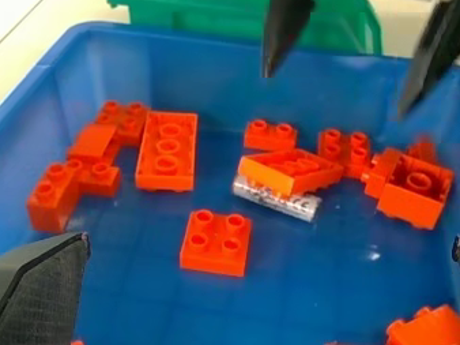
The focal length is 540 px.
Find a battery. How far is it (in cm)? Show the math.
Position in the image: (274, 199)
Edge pixels: (233, 185), (315, 210)
Size in the image = sqrt((315 - 233)^2 + (210 - 185)^2) = 86 px
Physical size ≈ 4.5 cm
Depth = focal length * physical size / size in the image = 540 * 4.5 / 86 = 28.3 cm
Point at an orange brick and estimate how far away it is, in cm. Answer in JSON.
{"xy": [291, 168], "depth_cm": 27.6}
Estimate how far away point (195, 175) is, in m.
0.302
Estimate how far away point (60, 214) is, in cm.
26.5
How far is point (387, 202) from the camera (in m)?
0.277
